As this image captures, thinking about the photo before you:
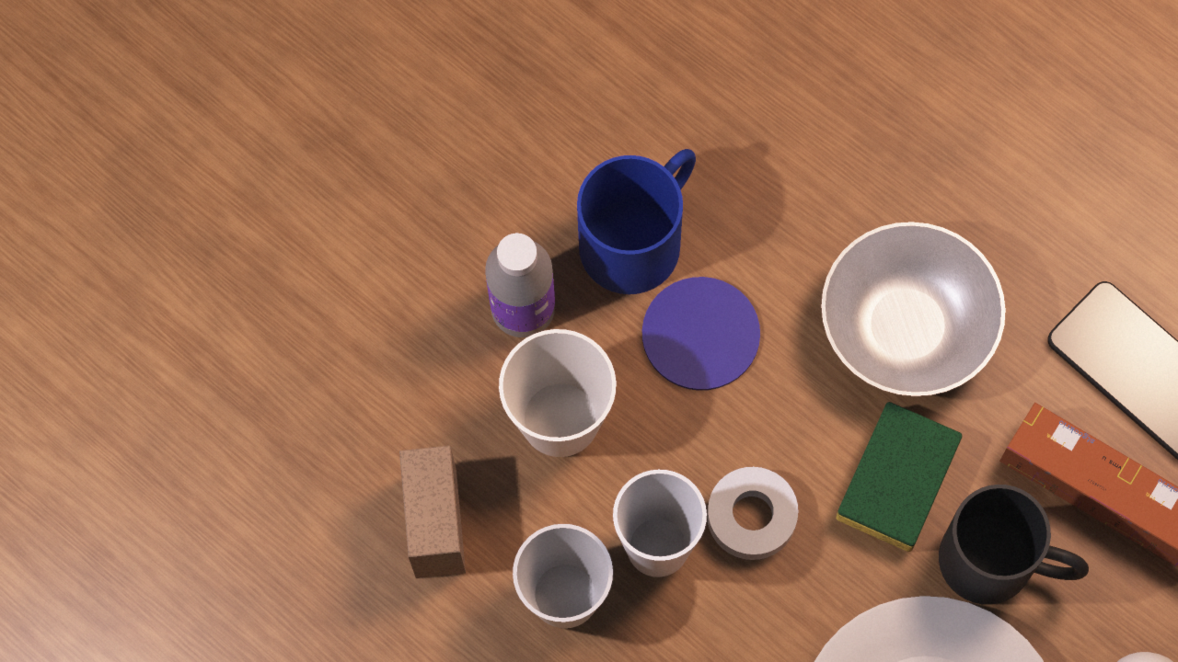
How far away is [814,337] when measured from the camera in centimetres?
204.2

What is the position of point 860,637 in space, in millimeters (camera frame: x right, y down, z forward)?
(208, 235, 1950)

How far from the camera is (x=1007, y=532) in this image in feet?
6.518

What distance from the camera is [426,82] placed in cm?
211.5

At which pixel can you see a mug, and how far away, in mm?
(632,221), 2070 mm

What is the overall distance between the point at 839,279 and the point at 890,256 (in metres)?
0.050

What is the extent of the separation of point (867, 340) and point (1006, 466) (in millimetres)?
148

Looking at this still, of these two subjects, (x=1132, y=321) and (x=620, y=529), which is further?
(x=1132, y=321)

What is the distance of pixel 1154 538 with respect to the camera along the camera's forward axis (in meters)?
1.952

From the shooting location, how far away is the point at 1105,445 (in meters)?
1.970

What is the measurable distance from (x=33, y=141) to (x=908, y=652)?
0.824 meters

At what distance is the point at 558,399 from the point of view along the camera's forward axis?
2025 mm

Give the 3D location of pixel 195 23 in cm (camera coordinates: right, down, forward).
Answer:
(-32.9, -25.8, 213.4)

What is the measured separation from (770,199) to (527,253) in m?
0.252

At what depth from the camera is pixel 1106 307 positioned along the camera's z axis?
2038 millimetres

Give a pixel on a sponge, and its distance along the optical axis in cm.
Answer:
[898,476], 198.0 cm

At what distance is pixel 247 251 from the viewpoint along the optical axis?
2071 millimetres

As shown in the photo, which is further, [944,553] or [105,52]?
[105,52]
